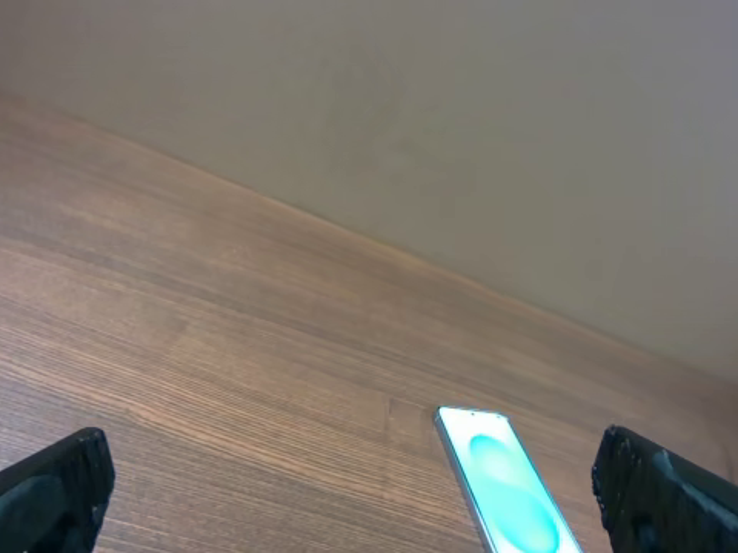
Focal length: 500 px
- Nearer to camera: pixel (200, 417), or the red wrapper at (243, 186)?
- There isn't a red wrapper in this view.
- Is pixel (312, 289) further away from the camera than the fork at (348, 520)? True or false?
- I can't answer that: there isn't a fork in the photo.
